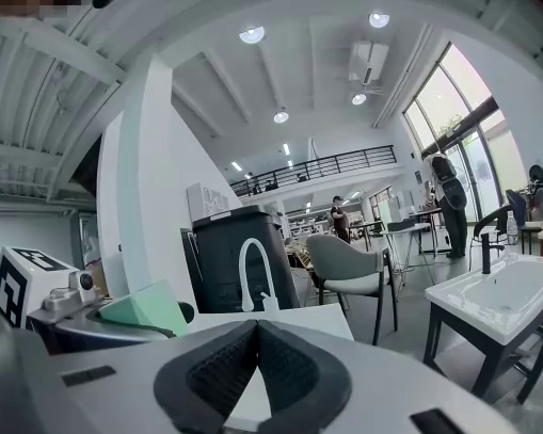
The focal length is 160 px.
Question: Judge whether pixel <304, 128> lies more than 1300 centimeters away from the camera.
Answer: nope

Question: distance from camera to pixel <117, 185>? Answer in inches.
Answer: 24.4 inches

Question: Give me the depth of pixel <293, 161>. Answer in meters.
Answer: 6.540 meters

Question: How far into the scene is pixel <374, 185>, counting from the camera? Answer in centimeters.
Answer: 594.1 centimeters

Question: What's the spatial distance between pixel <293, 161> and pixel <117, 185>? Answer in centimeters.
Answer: 650.1 centimeters

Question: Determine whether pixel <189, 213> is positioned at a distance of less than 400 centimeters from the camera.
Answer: yep

